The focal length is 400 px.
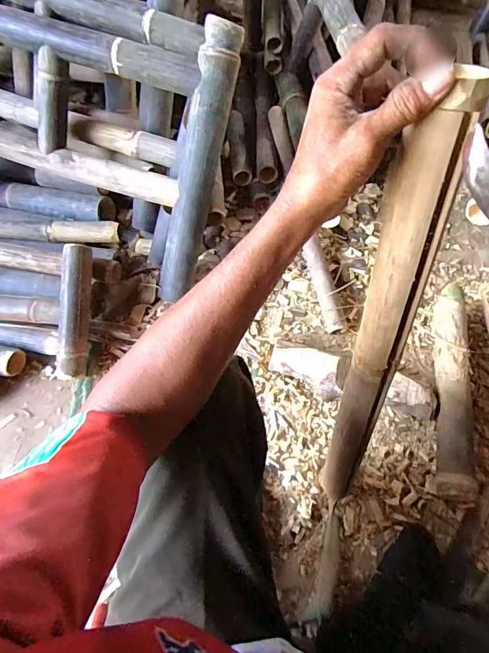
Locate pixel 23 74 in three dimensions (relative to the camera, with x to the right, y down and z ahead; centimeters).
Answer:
(-47.8, -54.8, 86.8)

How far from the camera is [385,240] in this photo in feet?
1.186

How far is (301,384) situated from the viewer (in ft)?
2.692

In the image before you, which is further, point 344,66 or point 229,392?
point 229,392

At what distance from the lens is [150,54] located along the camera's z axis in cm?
70.7

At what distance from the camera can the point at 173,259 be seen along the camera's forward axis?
85.4cm

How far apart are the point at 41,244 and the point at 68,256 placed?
210 mm

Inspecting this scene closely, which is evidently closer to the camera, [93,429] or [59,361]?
[93,429]

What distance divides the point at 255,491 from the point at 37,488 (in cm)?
24.5

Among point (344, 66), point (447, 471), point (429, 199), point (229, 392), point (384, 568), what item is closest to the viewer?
point (344, 66)

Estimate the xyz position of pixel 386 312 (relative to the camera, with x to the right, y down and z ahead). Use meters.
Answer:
(0.146, -0.015, 0.405)

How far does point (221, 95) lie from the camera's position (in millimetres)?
718

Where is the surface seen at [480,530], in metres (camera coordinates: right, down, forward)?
(0.407, 0.350, 0.682)

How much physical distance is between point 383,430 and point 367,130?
2.084 ft

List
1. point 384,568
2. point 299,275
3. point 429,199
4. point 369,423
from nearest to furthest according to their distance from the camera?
1. point 429,199
2. point 369,423
3. point 384,568
4. point 299,275

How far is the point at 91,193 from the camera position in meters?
0.989

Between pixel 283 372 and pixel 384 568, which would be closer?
pixel 384 568

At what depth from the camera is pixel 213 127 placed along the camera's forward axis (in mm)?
740

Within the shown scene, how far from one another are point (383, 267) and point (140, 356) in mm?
238

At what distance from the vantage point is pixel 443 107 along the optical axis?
0.268 m

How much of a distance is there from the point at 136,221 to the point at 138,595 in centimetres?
82.0

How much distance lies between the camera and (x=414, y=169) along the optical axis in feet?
0.999

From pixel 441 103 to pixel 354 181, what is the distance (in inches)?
3.00
